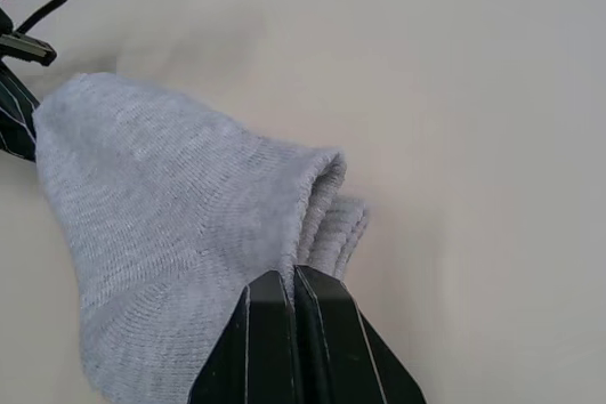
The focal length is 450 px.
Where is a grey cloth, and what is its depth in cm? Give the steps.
Pixel: (177, 204)
Edges: (115, 402), (220, 115)
Apparent size = sqrt((220 - 115)**2 + (402 - 115)**2) = 306 px
Real size ~ 10.2 cm
Depth = focal length * real size / apparent size = 450 * 10.2 / 306 = 15.0 cm
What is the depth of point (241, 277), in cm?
11.8
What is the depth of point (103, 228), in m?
0.165
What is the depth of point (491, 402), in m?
0.100
